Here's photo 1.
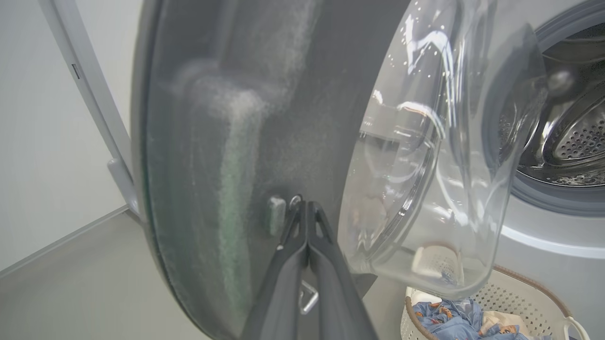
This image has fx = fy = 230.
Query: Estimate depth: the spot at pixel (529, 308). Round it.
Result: About 17 inches
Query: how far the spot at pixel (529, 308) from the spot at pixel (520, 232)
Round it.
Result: About 6 inches
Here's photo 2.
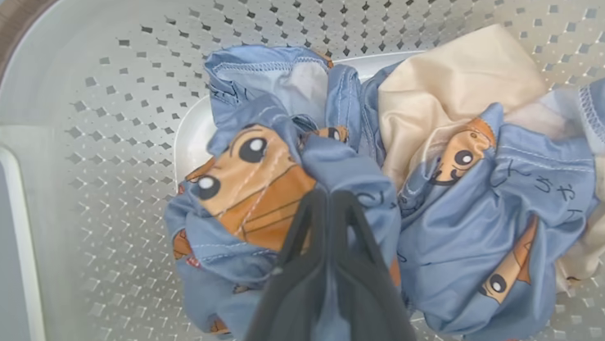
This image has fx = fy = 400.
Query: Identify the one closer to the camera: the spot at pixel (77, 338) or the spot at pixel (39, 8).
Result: The spot at pixel (39, 8)
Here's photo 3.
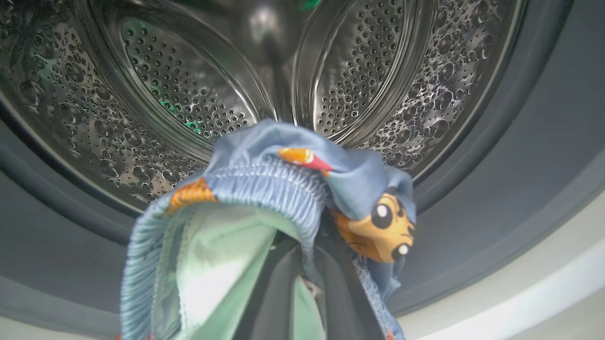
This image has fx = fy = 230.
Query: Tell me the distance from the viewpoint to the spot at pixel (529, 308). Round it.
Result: About 6 inches
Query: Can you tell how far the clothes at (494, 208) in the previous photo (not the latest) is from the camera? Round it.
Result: About 7 inches
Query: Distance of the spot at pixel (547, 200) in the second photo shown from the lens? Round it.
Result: About 7 inches
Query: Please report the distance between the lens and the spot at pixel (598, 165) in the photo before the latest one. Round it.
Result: About 7 inches
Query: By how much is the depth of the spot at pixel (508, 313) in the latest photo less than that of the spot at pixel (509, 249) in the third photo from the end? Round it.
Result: 11 inches
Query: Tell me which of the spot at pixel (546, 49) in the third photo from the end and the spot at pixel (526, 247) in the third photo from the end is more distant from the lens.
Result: The spot at pixel (526, 247) in the third photo from the end
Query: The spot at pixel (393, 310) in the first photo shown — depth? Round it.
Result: About 20 inches
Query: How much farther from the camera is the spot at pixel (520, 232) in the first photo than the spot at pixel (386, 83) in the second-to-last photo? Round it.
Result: 8 inches
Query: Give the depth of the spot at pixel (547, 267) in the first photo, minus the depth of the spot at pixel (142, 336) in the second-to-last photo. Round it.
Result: 8 inches
